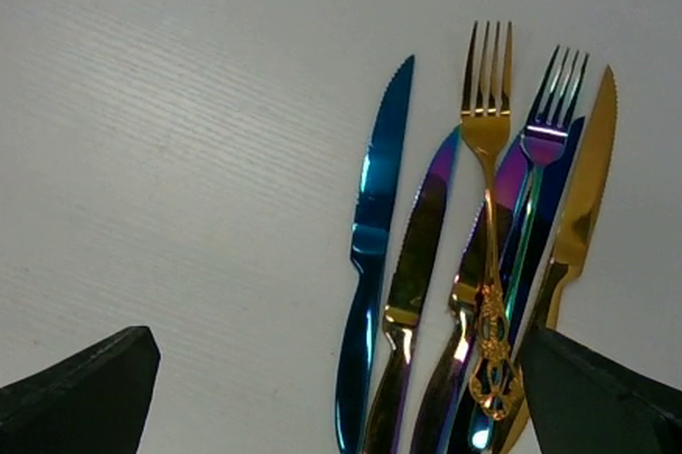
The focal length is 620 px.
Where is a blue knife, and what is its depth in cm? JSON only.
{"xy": [380, 172], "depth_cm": 32.6}
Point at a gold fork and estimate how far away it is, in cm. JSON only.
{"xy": [484, 105], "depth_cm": 33.0}
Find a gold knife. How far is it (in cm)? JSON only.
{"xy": [578, 222], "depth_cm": 32.2}
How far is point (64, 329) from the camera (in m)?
0.319
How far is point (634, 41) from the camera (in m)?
0.336
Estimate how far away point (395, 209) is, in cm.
32.6
